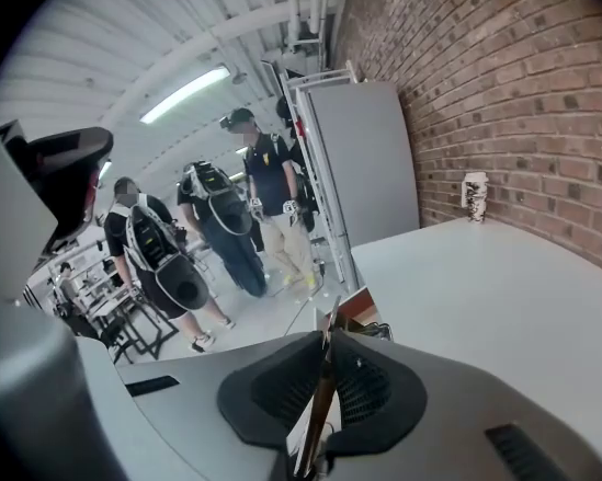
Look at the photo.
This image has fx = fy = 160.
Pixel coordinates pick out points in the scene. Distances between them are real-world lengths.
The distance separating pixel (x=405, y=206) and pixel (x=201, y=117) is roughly 360 cm.
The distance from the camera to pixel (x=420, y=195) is 87 cm.
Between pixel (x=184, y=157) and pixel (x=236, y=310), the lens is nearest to pixel (x=236, y=310).
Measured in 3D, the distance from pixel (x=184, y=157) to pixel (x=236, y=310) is 352 cm.
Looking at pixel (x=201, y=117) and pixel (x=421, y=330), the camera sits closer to pixel (x=421, y=330).
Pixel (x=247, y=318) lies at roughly 165 cm from the camera.
